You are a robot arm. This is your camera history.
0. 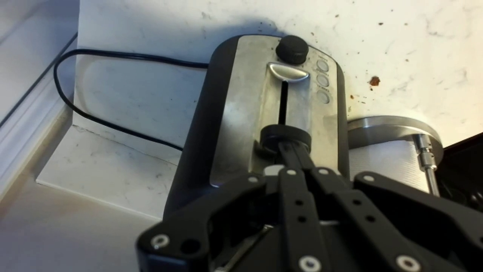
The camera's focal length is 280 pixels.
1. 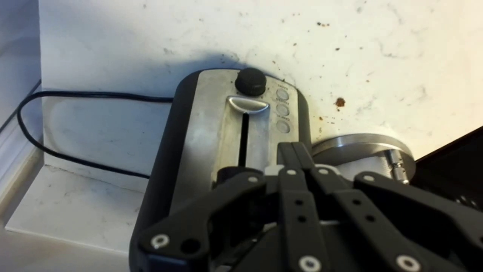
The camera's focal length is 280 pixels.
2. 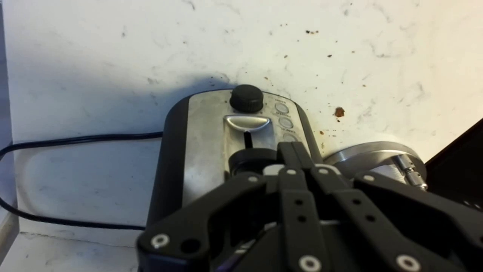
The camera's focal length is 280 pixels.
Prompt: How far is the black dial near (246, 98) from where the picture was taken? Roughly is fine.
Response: 22 centimeters.

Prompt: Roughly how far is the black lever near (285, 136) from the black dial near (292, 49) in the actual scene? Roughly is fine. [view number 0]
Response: 9 centimeters.

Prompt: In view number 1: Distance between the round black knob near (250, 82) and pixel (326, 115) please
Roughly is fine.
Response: 13 centimeters.

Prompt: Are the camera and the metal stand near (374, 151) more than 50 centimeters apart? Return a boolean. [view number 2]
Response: False

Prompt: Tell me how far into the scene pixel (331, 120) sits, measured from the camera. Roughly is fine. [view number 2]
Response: 30 centimeters.

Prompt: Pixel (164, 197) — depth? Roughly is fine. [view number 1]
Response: 19 centimeters.

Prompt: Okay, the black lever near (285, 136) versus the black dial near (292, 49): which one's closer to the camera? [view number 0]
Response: The black lever.

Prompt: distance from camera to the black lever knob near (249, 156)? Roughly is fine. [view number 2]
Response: 18 centimeters.

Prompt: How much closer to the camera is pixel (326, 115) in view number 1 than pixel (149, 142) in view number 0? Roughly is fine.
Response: 15 centimeters.

